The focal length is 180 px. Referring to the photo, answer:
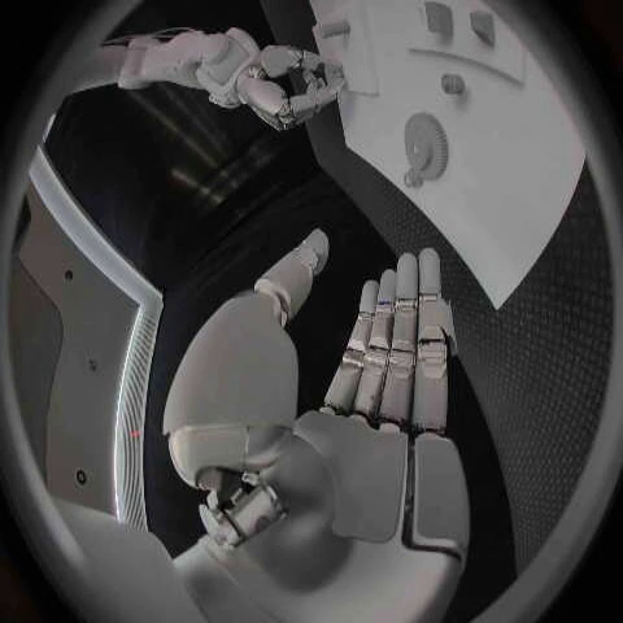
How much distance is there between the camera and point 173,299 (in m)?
1.371

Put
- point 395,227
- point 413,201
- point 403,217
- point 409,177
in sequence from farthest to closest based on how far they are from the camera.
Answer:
point 395,227 > point 403,217 > point 413,201 > point 409,177

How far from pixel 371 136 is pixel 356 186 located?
21.4 centimetres

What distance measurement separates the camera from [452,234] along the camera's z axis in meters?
0.172

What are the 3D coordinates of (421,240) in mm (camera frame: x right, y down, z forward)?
(182, -97, 258)

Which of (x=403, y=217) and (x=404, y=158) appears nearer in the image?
(x=404, y=158)

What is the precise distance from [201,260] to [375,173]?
167.2 centimetres

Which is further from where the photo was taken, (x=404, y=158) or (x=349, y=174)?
(x=349, y=174)

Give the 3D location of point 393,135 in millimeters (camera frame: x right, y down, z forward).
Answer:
(114, -202, 189)

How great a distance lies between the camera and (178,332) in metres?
1.120

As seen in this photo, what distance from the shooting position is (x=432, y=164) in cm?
13.8

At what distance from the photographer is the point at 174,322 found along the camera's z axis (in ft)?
3.929

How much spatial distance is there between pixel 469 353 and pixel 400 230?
22.7 cm

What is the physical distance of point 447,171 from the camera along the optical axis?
5.30 inches

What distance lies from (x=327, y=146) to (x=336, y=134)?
13.9cm

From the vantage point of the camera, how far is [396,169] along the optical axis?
229mm

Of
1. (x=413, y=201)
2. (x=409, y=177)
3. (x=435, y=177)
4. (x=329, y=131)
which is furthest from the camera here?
(x=329, y=131)

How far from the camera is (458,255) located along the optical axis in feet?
0.590

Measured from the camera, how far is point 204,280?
1.306m

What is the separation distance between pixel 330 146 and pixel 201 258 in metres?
1.507

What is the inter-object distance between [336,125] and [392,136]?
234mm

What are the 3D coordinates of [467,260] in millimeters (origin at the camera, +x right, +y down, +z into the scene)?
(183, -50, 159)
